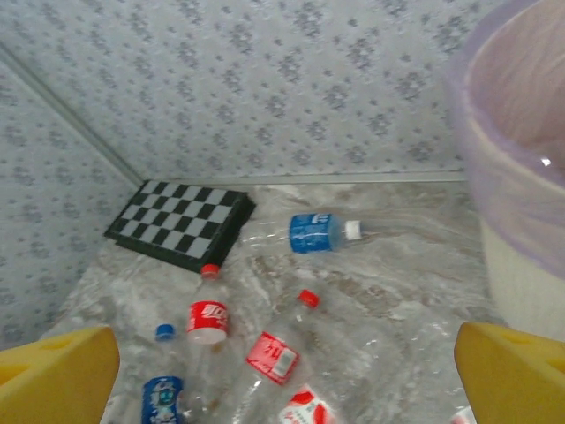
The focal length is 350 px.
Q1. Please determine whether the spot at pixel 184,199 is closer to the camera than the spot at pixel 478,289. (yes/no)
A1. No

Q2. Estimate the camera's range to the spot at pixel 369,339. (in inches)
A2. Approx. 18.5 inches

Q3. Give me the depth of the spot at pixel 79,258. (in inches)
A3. Approx. 34.6 inches

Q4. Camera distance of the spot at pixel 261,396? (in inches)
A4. Approx. 18.6 inches

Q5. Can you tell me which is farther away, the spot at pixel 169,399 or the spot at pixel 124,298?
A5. The spot at pixel 124,298

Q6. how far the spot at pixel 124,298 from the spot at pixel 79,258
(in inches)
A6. Approx. 10.0 inches

